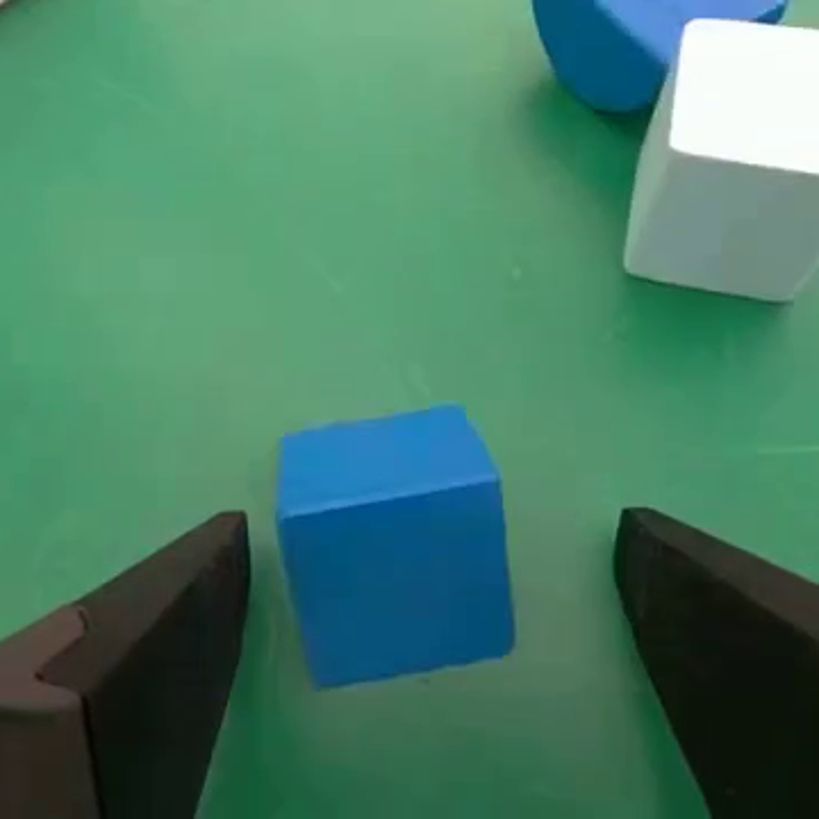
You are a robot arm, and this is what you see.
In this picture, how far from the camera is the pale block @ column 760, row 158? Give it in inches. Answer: I'd say 4.0 inches.
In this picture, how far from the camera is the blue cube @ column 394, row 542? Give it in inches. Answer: I'd say 3.5 inches.
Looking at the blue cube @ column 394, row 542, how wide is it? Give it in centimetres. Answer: Roughly 2.7 centimetres.
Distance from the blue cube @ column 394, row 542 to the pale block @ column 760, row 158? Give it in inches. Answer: Roughly 2.9 inches in a straight line.
